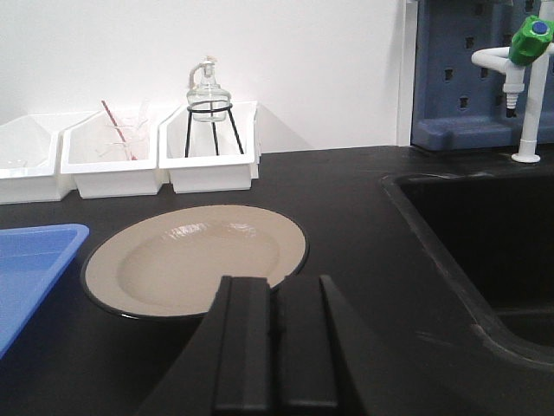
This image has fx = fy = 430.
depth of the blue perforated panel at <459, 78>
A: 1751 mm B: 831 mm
B
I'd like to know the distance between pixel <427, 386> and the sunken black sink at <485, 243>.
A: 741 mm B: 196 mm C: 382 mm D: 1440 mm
A
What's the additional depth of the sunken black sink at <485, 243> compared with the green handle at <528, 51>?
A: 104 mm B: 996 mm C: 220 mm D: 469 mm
C
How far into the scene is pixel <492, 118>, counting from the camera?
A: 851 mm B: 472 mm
A
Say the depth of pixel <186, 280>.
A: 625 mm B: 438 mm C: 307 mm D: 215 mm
B
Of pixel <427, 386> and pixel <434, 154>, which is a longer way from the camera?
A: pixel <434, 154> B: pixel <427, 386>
A
